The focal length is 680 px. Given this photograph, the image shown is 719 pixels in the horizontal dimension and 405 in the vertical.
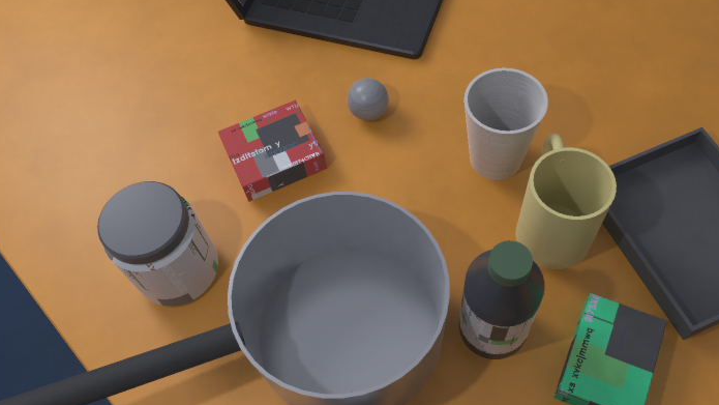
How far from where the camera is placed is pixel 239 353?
598mm

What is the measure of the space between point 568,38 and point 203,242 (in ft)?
1.477

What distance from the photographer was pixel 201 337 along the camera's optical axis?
19.87 inches

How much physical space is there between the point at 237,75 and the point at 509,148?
32.2 cm

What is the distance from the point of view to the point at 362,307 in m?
0.607

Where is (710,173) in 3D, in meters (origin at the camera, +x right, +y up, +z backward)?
(0.335, 0.028, -0.648)

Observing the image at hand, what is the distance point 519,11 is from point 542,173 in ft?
0.877

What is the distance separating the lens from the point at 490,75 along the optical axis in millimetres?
620

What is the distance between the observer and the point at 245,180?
0.655 metres

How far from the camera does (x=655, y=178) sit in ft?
2.134

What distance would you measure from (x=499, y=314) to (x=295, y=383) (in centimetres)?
19.0

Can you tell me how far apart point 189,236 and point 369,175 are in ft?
0.646

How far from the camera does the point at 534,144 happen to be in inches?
26.94

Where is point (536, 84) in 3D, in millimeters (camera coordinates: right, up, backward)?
(157, 105, -608)

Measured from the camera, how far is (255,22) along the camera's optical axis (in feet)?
2.583

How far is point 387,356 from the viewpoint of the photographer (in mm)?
582

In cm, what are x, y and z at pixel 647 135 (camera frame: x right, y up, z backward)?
(28.7, 6.7, -67.9)

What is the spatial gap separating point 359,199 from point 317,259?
0.098m
